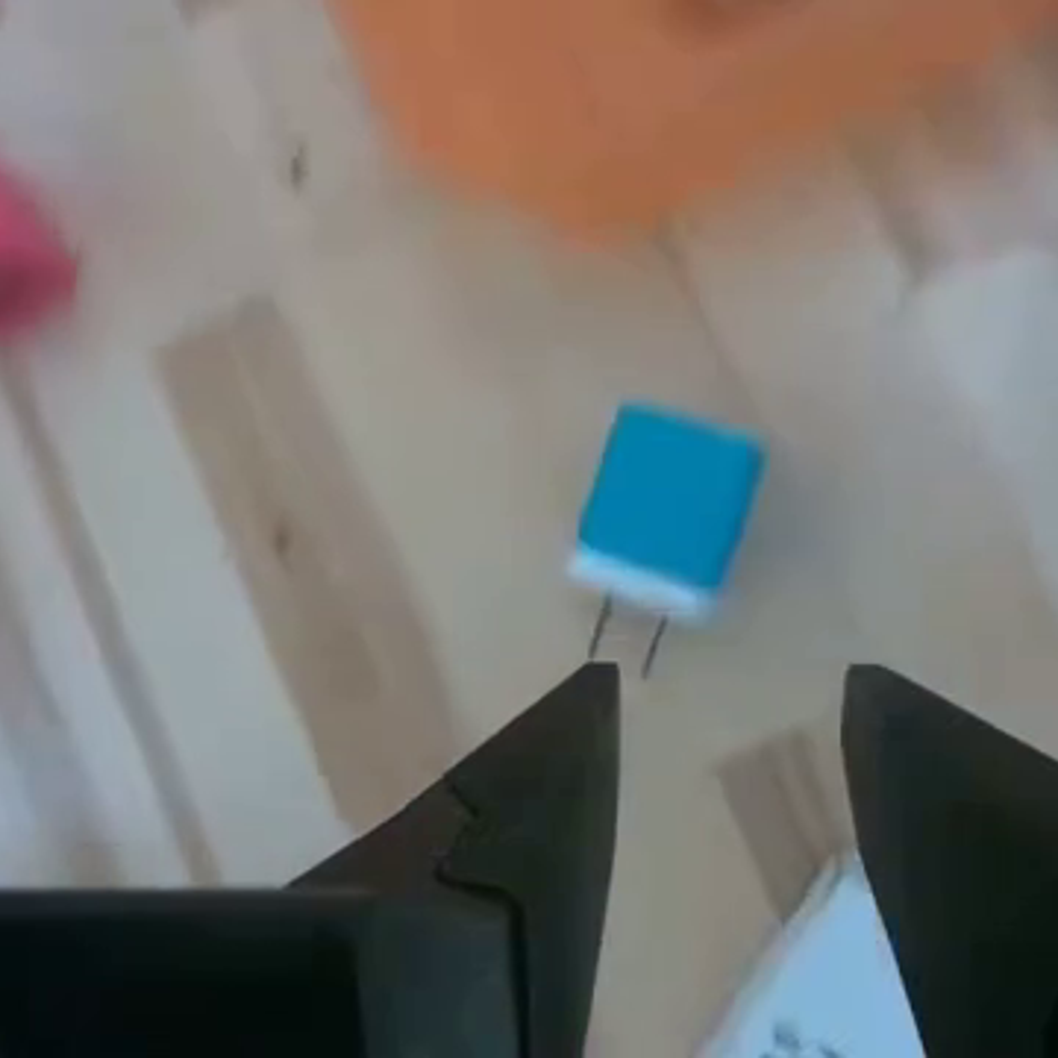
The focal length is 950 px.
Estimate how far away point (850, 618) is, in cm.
21.6
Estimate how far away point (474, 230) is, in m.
0.23
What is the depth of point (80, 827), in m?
0.24
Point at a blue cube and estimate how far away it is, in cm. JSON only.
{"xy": [683, 465], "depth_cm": 19.0}
